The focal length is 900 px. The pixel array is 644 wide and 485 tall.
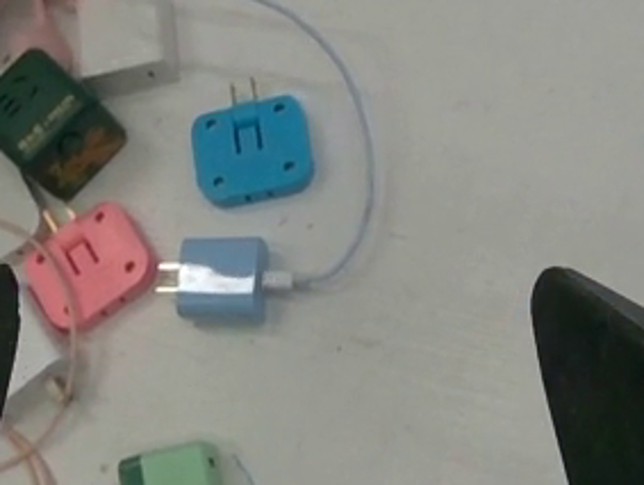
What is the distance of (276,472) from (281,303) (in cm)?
8.6

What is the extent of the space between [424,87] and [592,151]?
0.097 metres

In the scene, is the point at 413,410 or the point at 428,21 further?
the point at 428,21

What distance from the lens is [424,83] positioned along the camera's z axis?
502 millimetres

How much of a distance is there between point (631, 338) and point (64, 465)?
0.413 metres

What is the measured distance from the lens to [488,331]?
45.6 centimetres

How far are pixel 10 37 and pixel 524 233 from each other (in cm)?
34.3

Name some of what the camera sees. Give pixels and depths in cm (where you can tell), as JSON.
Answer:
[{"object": "pink cube socket", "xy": [94, 265], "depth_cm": 48.7}, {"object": "thin pale cable", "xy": [369, 181]}, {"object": "light blue plug", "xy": [219, 276], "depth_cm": 45.9}]

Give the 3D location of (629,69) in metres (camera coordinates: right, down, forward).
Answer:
(0.165, -0.094, 0.484)

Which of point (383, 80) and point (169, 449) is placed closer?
point (169, 449)

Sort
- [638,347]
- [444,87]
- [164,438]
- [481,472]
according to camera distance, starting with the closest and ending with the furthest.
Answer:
1. [638,347]
2. [481,472]
3. [164,438]
4. [444,87]

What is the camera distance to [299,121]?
0.490 m

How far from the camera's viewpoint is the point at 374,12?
52.0 centimetres

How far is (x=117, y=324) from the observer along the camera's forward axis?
49.0 cm

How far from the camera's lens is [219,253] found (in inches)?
18.28

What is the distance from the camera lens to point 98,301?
481 mm

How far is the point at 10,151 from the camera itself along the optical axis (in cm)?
47.2

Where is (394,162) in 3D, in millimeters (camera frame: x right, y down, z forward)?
(39, -44, 491)
